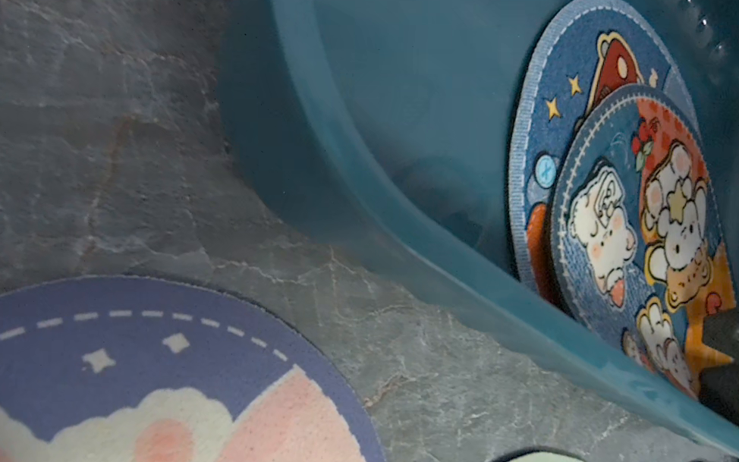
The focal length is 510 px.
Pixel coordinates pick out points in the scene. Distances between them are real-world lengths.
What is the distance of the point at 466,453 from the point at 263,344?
0.320 ft

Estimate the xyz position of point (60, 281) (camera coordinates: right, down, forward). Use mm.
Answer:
(-76, 12, 120)

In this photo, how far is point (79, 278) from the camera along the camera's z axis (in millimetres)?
123

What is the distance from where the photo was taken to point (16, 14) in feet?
0.410

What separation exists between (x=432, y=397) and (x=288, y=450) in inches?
2.46

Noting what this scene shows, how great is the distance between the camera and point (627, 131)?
9.91 inches

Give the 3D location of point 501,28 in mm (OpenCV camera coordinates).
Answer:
(52, -75, 223)

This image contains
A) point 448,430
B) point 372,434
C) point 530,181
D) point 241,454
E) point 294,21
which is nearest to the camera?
point 294,21

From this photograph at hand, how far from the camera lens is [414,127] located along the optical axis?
19.2 cm

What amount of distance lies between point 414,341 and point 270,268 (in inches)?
2.44

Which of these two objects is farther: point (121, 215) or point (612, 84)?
point (612, 84)

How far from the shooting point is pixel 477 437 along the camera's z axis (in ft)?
0.653

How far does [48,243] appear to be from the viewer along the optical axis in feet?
0.398

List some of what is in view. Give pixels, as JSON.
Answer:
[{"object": "storage box", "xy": [313, 92]}]

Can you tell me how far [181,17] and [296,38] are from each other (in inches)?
3.19

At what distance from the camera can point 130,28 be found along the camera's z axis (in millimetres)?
141

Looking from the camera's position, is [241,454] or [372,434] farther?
[372,434]

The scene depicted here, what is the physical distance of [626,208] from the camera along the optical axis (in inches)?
9.60
